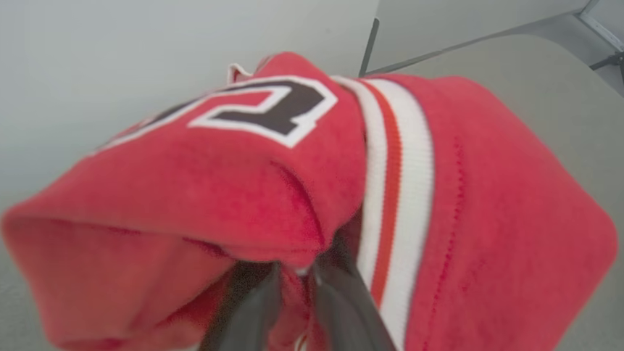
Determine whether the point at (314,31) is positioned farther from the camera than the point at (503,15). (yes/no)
No

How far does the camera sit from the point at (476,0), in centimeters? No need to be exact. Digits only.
87

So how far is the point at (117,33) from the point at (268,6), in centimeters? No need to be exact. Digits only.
20

